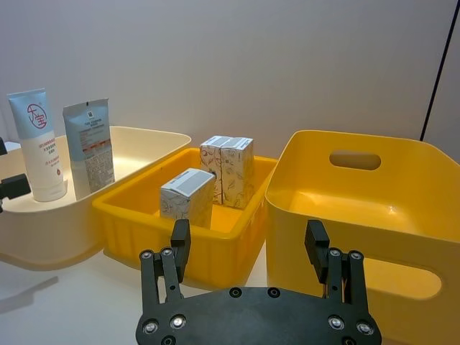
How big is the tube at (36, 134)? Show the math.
Real size ≈ 17.3 cm
Endpoints: (26, 91), (52, 199)
Size in pixels = sqrt((52 - 26)^2 + (199 - 91)^2) = 111 px
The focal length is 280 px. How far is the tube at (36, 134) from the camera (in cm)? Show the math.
Distance = focal length * real size / size in pixels = 280 * 17.3 / 111 = 43.6 cm
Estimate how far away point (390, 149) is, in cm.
44.7
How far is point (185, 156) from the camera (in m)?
0.50
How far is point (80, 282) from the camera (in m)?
0.31
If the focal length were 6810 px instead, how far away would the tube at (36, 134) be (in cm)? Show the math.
Distance = focal length * real size / size in pixels = 6810 * 17.3 / 111 = 1061.4 cm
